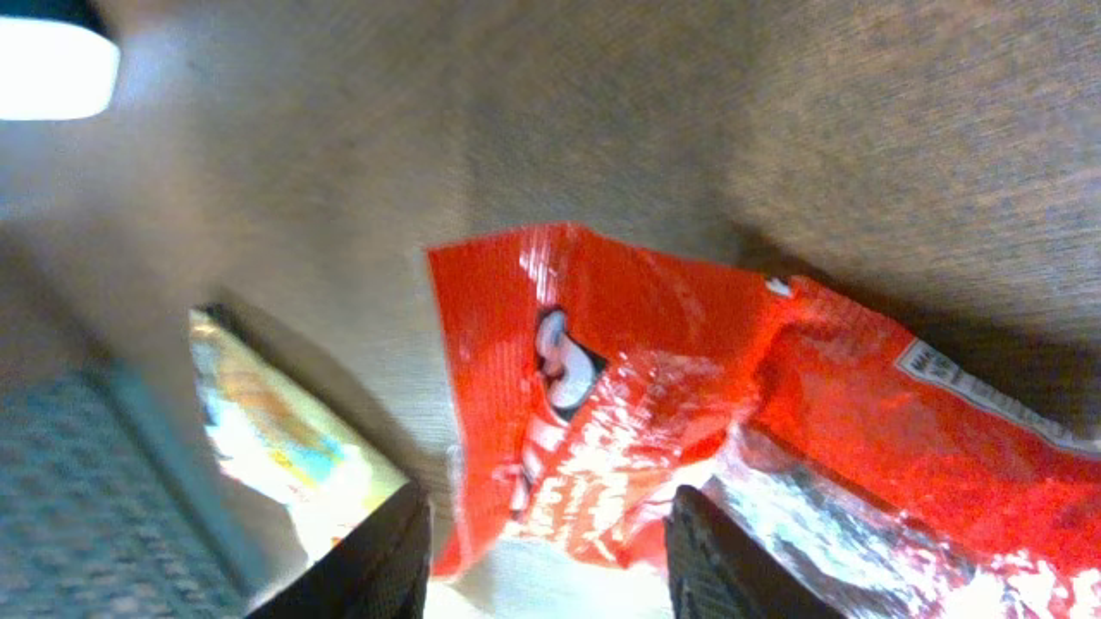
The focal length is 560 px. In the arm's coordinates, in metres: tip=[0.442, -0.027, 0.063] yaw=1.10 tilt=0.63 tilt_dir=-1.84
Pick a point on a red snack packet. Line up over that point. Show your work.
Red snack packet: pixel (637, 355)
Where the gripper would land: (612, 434)
Gap right in the image: about 0.000 m
Gap up in the image: about 0.017 m
Image right, in the arm's axes = (cos(yaw), sin(yaw)) = (cos(1.10), sin(1.10)) = (0.454, 0.891)
Image up, in the arm's axes = (-sin(yaw), cos(yaw)) = (-0.891, 0.454)
Move = gap right * image right + gap up * image up = 0.000 * (0.454, 0.891) + 0.017 * (-0.891, 0.454) = (-0.015, 0.008) m
Goal = tip + move = (0.442, -0.027) + (-0.015, 0.008) = (0.427, -0.019) m
Distance to move = sqrt((-0.015)^2 + 0.008^2) = 0.017 m
Lined up already (within 0.02 m)? 0.017 < 0.02, so yes
